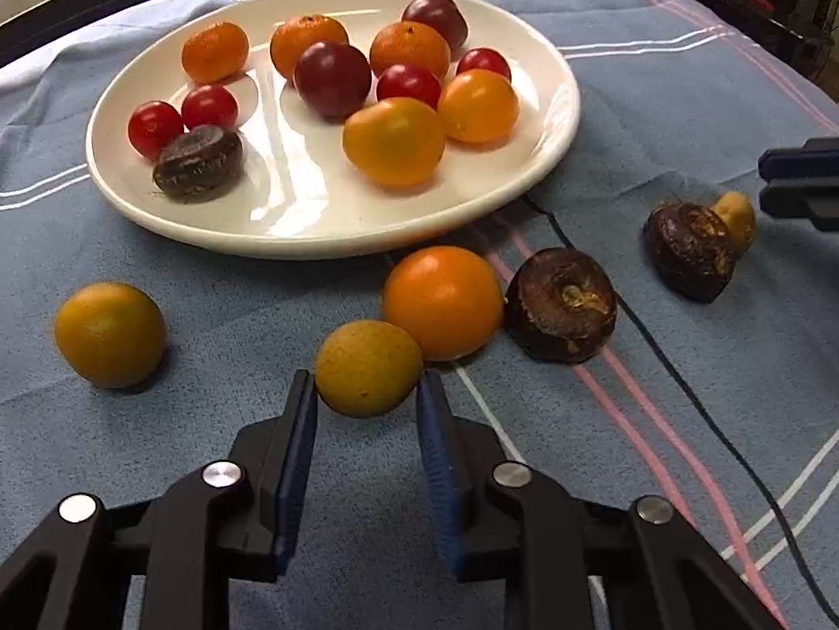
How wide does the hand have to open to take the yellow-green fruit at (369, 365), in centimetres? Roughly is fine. Somewhere near 3 cm.
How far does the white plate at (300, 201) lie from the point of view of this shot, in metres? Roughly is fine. Depth: 0.20 m.
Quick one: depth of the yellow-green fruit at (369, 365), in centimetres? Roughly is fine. That's 11 cm.
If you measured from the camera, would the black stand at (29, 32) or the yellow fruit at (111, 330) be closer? The yellow fruit is closer to the camera.
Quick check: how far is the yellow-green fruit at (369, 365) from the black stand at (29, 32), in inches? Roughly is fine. 18 in
